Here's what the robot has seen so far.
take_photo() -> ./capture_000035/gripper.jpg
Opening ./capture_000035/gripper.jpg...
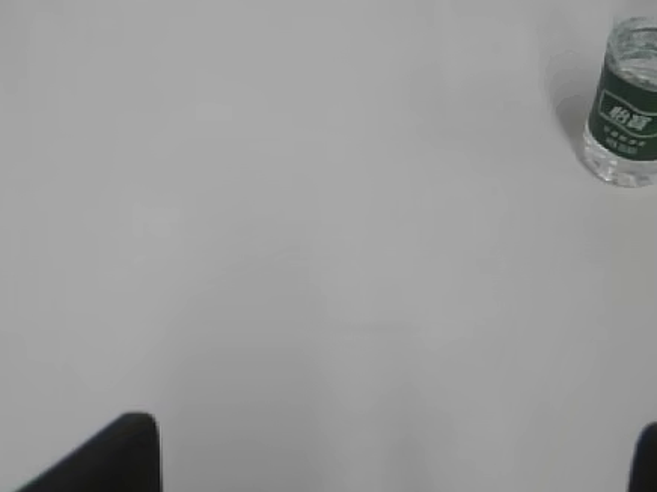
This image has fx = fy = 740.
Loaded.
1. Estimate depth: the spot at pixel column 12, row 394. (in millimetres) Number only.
414
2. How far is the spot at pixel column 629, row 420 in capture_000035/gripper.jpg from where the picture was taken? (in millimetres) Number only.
366
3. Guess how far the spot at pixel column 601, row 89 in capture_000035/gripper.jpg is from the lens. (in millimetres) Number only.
444
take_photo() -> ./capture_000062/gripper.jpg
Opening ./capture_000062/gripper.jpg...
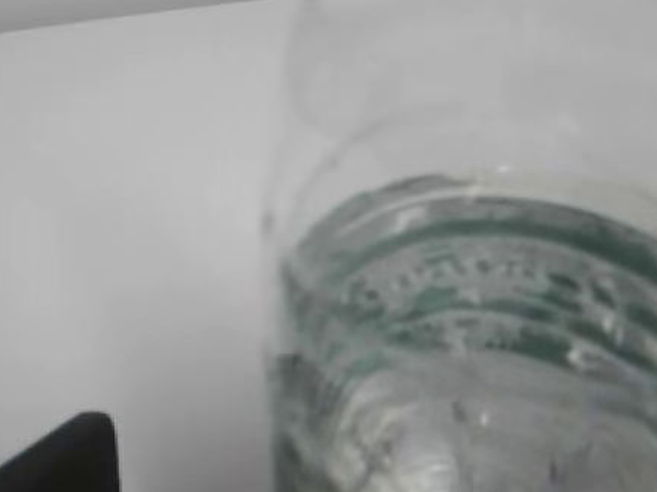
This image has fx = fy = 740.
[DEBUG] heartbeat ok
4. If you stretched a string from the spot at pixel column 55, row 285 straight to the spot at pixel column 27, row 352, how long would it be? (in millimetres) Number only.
23
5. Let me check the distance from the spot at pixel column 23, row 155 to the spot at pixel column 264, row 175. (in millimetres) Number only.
72
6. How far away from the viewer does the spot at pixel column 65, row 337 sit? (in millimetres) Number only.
180
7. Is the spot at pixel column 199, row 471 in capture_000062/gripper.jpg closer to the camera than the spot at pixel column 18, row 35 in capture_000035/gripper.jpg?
Yes
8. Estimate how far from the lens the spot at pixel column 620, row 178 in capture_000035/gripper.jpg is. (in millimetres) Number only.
469
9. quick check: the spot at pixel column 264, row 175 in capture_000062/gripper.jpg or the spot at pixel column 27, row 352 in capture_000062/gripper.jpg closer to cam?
spot at pixel column 27, row 352 in capture_000062/gripper.jpg
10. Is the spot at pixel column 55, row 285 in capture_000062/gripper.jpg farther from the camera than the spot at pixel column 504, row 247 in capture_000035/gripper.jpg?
No
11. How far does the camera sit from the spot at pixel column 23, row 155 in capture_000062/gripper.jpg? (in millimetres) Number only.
236
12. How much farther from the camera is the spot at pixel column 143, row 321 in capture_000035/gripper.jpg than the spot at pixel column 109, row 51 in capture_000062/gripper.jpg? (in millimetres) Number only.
138
